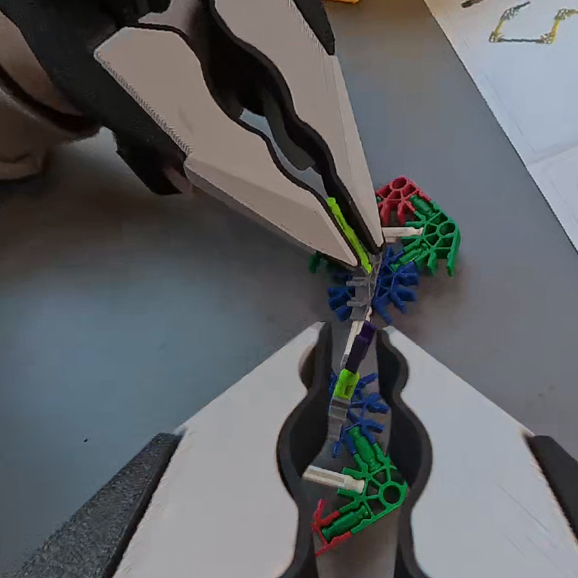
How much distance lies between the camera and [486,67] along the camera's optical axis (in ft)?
0.913

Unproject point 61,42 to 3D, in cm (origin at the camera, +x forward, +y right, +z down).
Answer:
(18.6, -6.6, -7.0)

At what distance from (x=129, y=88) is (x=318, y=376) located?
0.117m

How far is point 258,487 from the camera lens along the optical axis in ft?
0.268

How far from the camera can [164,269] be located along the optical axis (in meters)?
0.279

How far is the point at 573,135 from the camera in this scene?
238 millimetres

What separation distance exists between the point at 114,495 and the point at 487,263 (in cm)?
18.0

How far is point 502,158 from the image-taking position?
245 mm

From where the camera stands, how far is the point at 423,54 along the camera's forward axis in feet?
0.982

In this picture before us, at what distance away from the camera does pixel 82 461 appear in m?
0.233

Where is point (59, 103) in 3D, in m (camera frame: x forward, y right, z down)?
(0.270, -0.098, -0.076)

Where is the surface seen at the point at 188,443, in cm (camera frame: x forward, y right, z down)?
(9.4, -1.7, 2.8)

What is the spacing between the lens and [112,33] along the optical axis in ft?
0.621

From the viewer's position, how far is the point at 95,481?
226 mm
